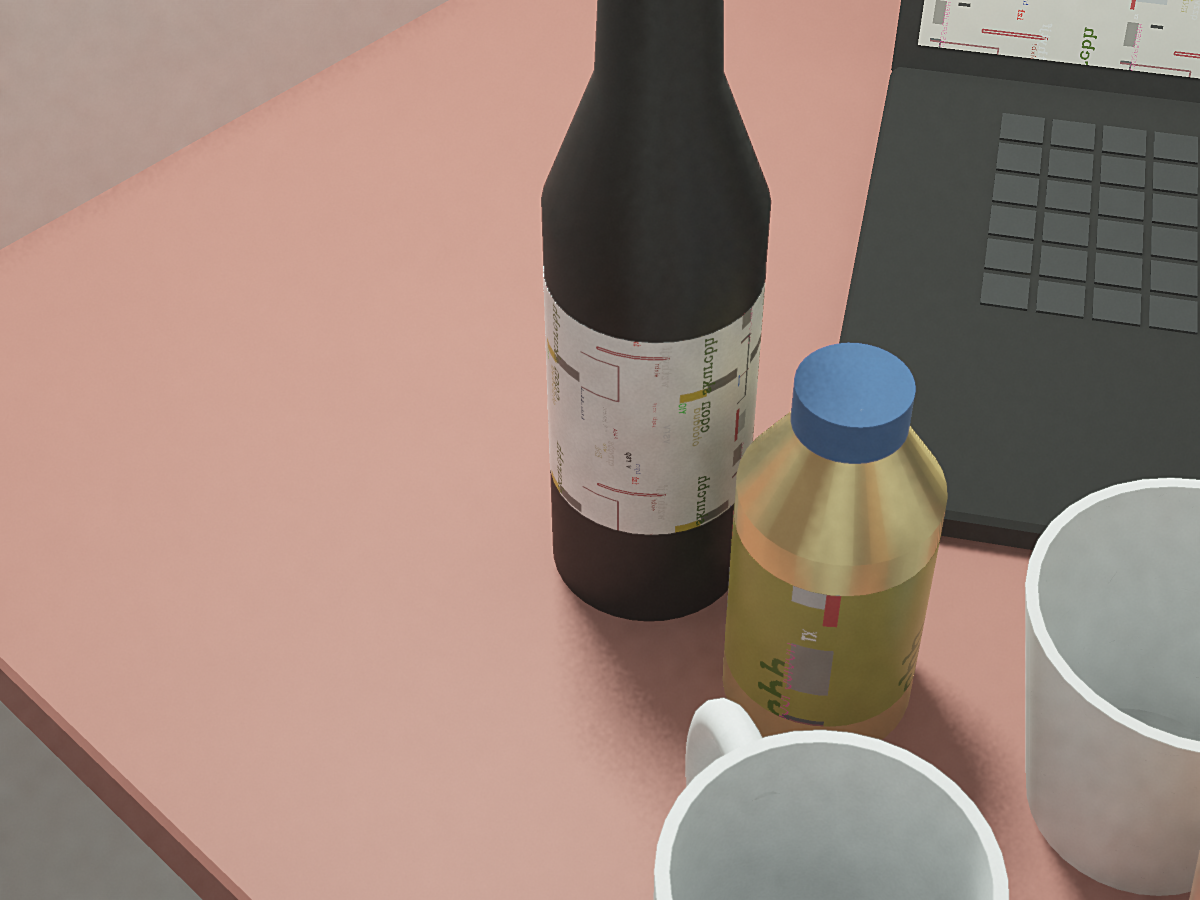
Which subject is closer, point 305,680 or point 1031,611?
point 1031,611

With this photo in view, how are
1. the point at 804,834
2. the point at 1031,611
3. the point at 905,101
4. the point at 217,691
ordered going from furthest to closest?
1. the point at 905,101
2. the point at 217,691
3. the point at 1031,611
4. the point at 804,834

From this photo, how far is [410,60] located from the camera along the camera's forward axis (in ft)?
2.541

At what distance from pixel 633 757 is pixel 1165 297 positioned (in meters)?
0.259

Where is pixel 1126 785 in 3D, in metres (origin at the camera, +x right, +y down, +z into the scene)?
(0.129, 0.082, 0.464)

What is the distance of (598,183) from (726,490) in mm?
114

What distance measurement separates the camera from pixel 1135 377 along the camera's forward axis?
2.059 ft

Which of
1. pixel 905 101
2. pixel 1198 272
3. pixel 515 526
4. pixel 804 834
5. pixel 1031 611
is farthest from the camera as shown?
pixel 905 101

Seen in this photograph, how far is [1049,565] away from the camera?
1.601 feet

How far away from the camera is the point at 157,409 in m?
0.636

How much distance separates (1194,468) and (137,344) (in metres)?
0.356

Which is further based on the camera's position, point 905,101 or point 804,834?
point 905,101

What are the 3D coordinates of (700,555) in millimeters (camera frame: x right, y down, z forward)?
(29, 31, 556)

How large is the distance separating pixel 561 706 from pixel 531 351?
0.151 meters

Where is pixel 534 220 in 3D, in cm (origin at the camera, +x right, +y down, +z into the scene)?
(-2.4, -8.5, 70.4)

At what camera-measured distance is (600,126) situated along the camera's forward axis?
0.462 meters

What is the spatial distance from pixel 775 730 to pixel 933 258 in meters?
0.210

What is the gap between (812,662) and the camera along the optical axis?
1.666ft

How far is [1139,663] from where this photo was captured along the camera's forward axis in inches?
21.03

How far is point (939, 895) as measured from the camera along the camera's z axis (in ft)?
1.393

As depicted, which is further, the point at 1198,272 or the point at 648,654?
the point at 1198,272

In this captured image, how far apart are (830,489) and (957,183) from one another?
10.27 inches

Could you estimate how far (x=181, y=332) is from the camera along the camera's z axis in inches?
26.07
